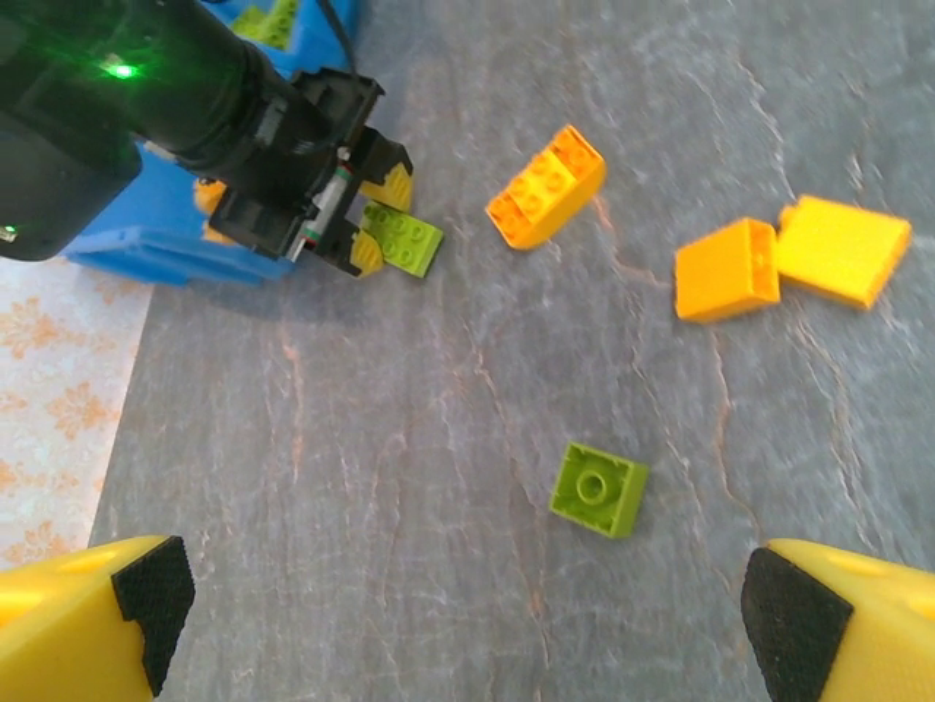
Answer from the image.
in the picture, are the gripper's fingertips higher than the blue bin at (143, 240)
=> No.
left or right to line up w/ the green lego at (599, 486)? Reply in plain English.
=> To reach the green lego at (599, 486), the hand has to go right.
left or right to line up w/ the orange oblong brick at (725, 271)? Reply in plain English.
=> To reach the orange oblong brick at (725, 271), the hand has to go right.
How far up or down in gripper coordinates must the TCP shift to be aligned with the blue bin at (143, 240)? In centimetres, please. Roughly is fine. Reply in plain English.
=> In the end effector's frame, the vertical correction needed to align with the blue bin at (143, 240) is 3 cm down.
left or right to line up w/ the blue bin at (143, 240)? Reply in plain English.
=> To reach the blue bin at (143, 240), the hand has to go left.
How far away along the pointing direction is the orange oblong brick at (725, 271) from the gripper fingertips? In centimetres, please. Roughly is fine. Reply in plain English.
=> Along the tool axis, the orange oblong brick at (725, 271) sits beyond the tool tip by 15 cm.
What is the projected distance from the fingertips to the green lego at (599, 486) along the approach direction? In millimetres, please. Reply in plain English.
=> Depth-wise, along the approach, the green lego at (599, 486) lies in front of the fingers by 133 mm.
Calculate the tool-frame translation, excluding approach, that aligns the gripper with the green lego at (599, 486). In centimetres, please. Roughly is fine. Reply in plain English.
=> To line the gripper up with the green lego at (599, 486) in its own frame, it should move 6 cm to the right and 9 cm down.
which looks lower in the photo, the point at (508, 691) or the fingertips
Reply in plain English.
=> In the photo, the point at (508, 691) appears lower than the fingertips.
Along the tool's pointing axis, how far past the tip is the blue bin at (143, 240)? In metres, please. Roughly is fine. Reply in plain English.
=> The approach-axis offset between the TCP and the blue bin at (143, 240) is 0.31 m.
